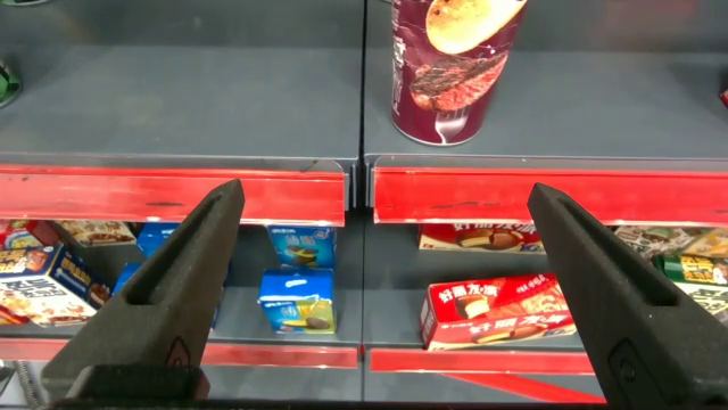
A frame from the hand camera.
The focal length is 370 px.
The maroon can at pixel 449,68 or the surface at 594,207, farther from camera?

the surface at 594,207

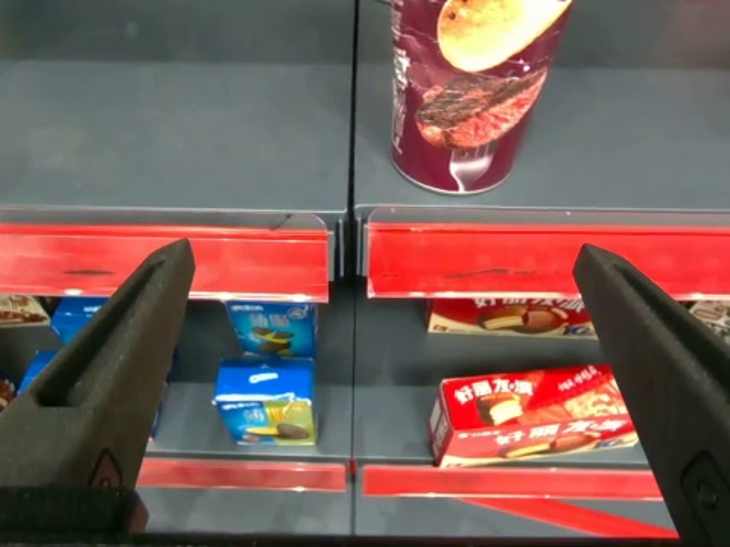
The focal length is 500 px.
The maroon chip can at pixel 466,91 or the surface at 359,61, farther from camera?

the surface at 359,61

